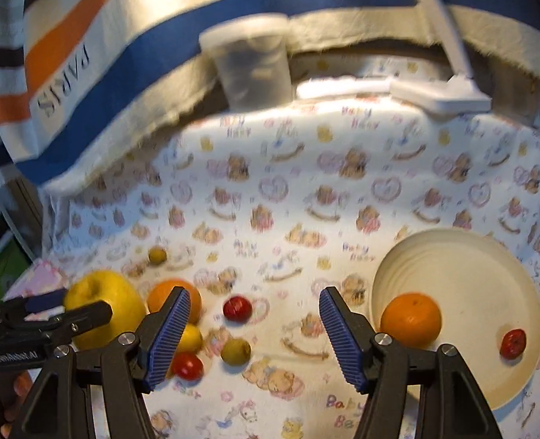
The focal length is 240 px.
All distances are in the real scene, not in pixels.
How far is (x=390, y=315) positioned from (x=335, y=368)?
58 millimetres

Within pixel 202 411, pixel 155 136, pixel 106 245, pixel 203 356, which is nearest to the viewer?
pixel 202 411

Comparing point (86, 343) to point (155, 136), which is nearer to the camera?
point (86, 343)

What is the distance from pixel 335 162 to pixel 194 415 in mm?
271

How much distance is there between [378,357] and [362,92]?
0.27m

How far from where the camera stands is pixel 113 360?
0.06 meters

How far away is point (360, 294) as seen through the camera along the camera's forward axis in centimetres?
21.0

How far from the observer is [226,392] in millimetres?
151

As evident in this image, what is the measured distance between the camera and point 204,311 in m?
0.22

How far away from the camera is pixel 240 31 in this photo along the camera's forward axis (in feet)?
0.61

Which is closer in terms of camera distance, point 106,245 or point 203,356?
point 203,356

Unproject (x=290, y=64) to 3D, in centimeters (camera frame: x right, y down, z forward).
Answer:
(3.3, -22.3, 29.7)

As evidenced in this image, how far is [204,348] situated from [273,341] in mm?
62

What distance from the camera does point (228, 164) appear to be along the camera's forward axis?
0.28 metres

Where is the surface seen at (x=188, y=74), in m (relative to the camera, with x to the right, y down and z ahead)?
(-0.089, -0.165, 0.228)

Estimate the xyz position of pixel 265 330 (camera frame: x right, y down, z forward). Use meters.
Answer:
(-0.003, 0.097, 0.197)

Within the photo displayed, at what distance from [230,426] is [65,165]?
40.4 cm

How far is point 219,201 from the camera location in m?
0.32

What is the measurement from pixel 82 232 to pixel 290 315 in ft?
1.47

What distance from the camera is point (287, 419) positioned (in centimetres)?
12.9

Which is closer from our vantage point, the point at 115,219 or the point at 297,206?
the point at 297,206

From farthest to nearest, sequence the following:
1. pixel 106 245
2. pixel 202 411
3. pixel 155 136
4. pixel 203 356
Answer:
pixel 106 245 → pixel 155 136 → pixel 203 356 → pixel 202 411

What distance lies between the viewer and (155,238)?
341 millimetres
